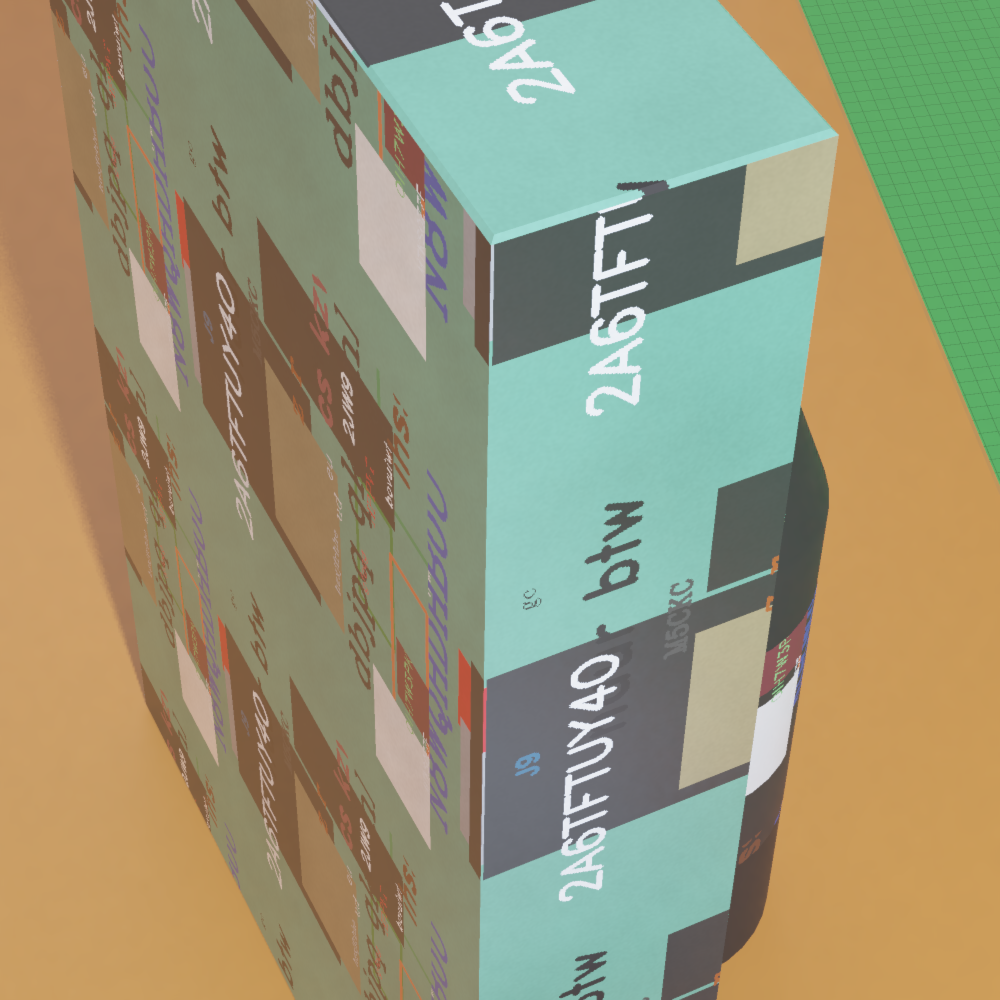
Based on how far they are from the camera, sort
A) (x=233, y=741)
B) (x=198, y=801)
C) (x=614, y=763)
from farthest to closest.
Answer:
1. (x=198, y=801)
2. (x=233, y=741)
3. (x=614, y=763)

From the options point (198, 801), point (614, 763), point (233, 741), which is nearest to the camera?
point (614, 763)

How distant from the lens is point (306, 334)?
0.407 m

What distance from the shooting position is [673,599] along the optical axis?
1.271 ft

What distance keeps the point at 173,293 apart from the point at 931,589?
27.8 centimetres

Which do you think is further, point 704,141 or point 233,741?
point 233,741

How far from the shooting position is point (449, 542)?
0.373 metres

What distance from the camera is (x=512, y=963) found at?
1.443 ft

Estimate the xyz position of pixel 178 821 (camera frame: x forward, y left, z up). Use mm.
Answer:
(635, 79, -79)

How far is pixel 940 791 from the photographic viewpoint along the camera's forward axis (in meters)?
0.645

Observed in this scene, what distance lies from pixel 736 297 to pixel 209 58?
107mm

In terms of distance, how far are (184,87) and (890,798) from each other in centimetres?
29.8

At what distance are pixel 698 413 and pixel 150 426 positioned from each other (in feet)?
0.683

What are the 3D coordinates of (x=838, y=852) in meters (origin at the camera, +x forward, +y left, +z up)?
(0.632, -0.082, -0.086)

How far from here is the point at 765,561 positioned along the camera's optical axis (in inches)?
15.42

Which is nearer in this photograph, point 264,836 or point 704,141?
point 704,141

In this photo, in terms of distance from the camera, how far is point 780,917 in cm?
61.9

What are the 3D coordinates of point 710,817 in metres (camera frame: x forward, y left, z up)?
(0.437, -0.035, -0.053)

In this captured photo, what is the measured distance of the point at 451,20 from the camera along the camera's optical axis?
34.7 cm

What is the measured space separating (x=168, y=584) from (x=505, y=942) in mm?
173

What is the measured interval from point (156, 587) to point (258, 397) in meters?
0.154

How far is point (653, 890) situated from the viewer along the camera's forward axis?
0.445 m

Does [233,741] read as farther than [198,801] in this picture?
No
